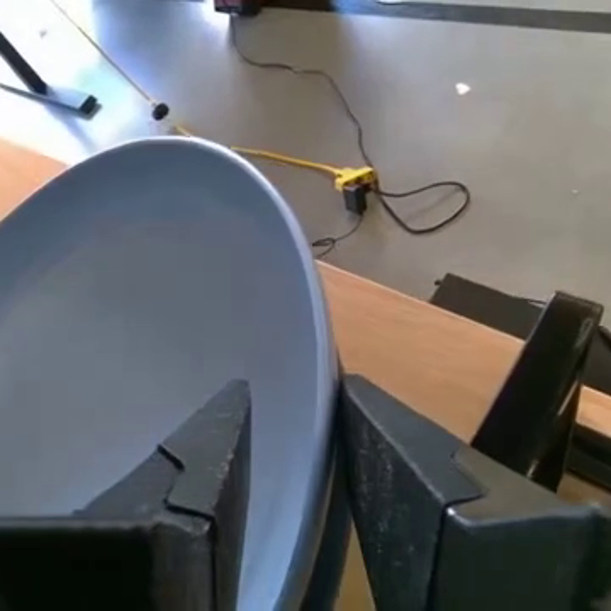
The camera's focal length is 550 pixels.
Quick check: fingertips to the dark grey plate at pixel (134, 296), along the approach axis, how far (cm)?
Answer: 8.3 cm
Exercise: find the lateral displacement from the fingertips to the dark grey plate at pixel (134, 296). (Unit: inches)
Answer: left 1.9 in
